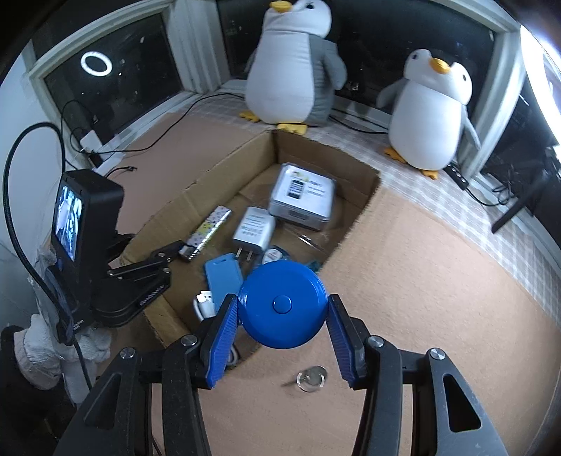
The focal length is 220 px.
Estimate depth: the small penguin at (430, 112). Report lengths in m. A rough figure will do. 0.21 metres
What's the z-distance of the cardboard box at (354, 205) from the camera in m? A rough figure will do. 0.26 metres
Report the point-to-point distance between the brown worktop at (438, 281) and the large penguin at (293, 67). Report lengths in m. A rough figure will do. 0.38 metres
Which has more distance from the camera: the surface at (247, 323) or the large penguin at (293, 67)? the large penguin at (293, 67)
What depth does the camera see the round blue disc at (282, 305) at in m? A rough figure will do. 0.11 metres
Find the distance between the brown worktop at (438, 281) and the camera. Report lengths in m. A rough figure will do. 0.21 metres
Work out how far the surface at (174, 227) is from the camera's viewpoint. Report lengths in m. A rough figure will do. 0.24 metres
